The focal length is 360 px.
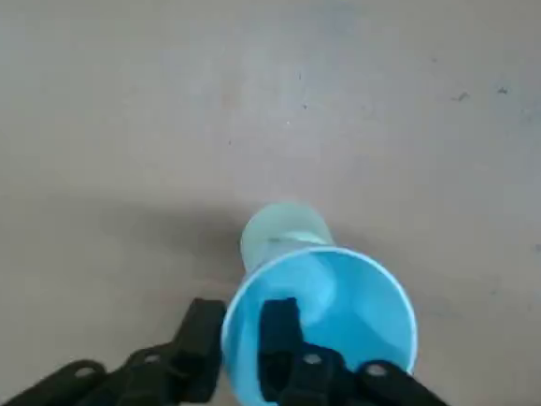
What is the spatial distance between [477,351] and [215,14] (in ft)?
1.18

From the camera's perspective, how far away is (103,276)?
300 mm

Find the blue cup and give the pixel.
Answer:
(362, 303)

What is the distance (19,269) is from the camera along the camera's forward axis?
297mm

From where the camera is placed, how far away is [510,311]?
1.033ft

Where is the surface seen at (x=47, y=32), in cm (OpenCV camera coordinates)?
(-17.3, -13.3, 27.6)

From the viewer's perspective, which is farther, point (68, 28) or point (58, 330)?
point (58, 330)

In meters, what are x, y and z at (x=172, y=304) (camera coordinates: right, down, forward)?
(-0.083, 0.086, 0.305)

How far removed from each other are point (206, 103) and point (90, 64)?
95 mm

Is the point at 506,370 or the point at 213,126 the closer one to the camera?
the point at 213,126

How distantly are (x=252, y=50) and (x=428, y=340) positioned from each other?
0.939ft

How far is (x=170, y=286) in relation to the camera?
0.994 feet

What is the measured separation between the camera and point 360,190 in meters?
0.30

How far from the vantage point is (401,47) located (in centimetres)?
28.6

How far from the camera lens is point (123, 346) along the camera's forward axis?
0.31 meters

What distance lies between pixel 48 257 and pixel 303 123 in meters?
0.24

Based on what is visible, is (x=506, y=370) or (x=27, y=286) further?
(x=506, y=370)

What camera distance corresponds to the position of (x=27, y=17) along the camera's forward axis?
275 mm
